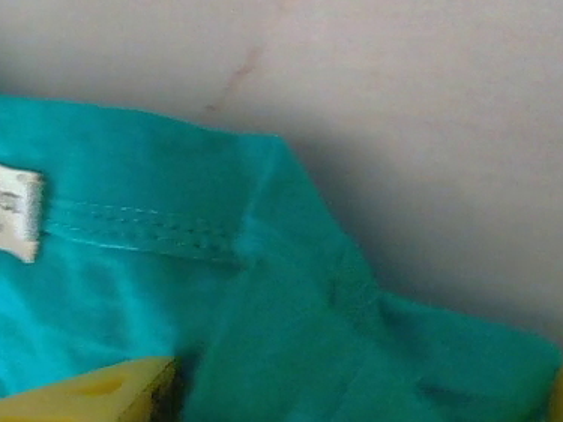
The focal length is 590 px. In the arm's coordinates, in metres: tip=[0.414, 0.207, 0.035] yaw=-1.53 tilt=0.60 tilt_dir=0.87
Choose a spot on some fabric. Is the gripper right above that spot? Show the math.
Fabric: at (353, 409)
Going straight down, the gripper lands at: (367, 386)
Error right in the image ≈ 0.001 m
Error up in the image ≈ -0.001 m
Image right, in the arm's axes = (cos(yaw), sin(yaw)) = (cos(-1.53), sin(-1.53)) = (0.041, -0.999)
Image up, in the arm's axes = (-sin(yaw), cos(yaw)) = (0.999, 0.041)
Move = error right · image right + error up · image up = 0.001 · (0.041, -0.999) + (-0.001) · (0.999, 0.041) = (-0.001, -0.001) m
New position = tip + move = (0.414, 0.207) + (-0.001, -0.001) = (0.413, 0.206) m
Length of the move = √((-0.001)² + (-0.001)²) = 0.001 m
Lined up (within 0.02 m)? 0.001 < 0.02, so yes
